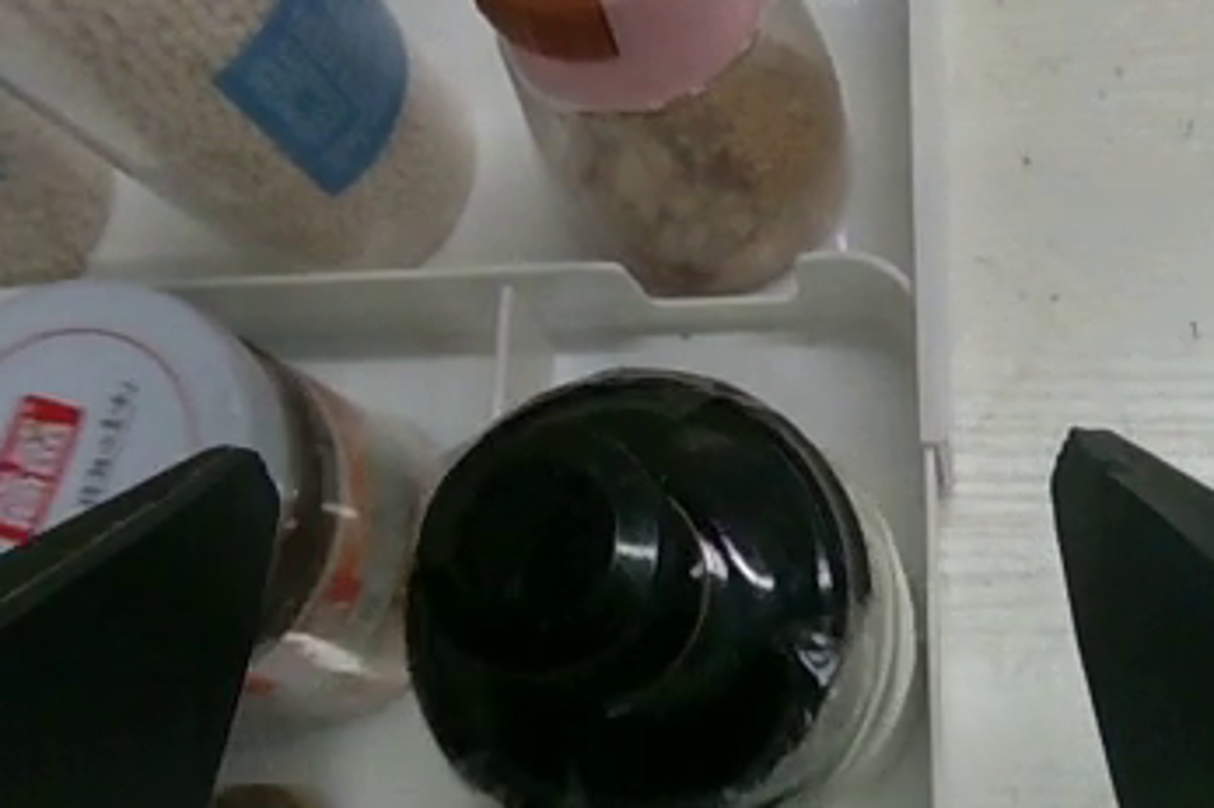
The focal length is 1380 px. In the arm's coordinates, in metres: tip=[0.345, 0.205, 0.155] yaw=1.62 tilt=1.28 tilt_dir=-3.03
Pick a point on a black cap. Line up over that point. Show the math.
Black cap: pixel (641, 575)
Where the gripper would land: (659, 470)
Offset right in the picture ≈ 0.002 m
Offset up in the picture ≈ -0.015 m
Picture right, in the arm's axes = (cos(yaw), sin(yaw)) = (cos(1.62), sin(1.62)) = (-0.049, 0.999)
Picture up, in the arm's axes = (-sin(yaw), cos(yaw)) = (-0.999, -0.049)
Move = offset right * picture right + offset up * picture up = 0.002 * (-0.049, 0.999) + (-0.015) * (-0.999, -0.049) = (0.015, 0.003) m
New position = tip + move = (0.345, 0.205) + (0.015, 0.003) = (0.360, 0.208) m
Distance to move = sqrt(0.015^2 + 0.003^2) = 0.015 m
Lined up already (within 0.02 m)? 0.015 < 0.02, so yes
